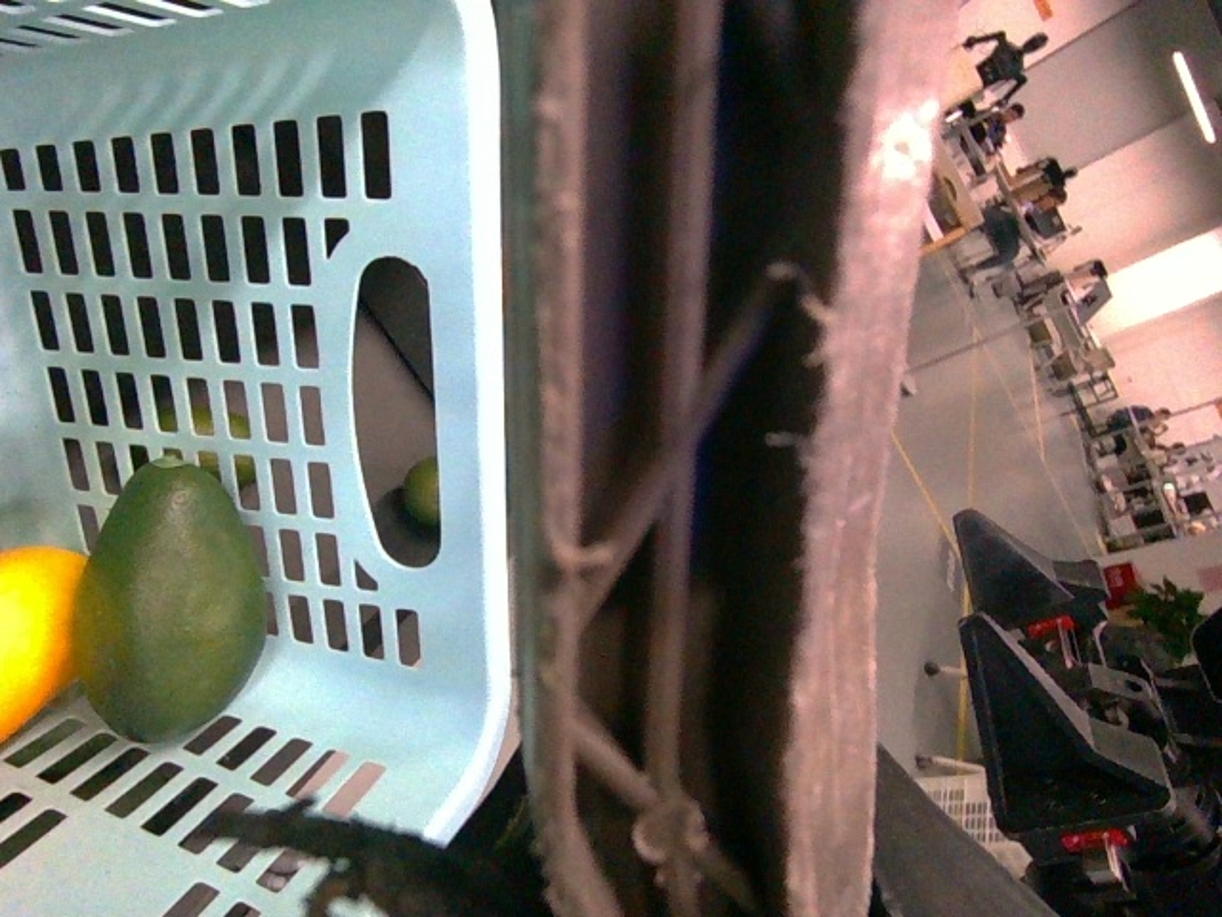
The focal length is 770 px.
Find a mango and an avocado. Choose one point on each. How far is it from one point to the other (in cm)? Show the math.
Mango: pixel (29, 633), depth ≈ 25.2 cm
Avocado: pixel (168, 602), depth ≈ 25.7 cm
Gap in the image plane ≈ 4.5 cm
Depth gap = 25.7 − 25.2 = 0.5 cm
Total distance = √(gap in the image plane² + depth gap²) = √(4.5² + 0.5²) = 4.5 cm
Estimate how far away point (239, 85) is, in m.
0.238
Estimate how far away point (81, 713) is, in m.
0.284
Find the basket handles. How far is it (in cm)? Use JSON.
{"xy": [474, 363], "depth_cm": 23.8}
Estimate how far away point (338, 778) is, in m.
0.264
